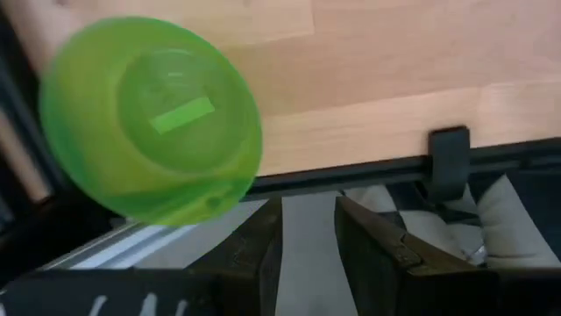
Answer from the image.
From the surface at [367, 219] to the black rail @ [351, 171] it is one hundred thirty-three millimetres.
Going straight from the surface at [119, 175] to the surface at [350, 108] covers one hundred fifty-seven millimetres.
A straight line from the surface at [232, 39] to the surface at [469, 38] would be one hundred forty-nine millimetres long.
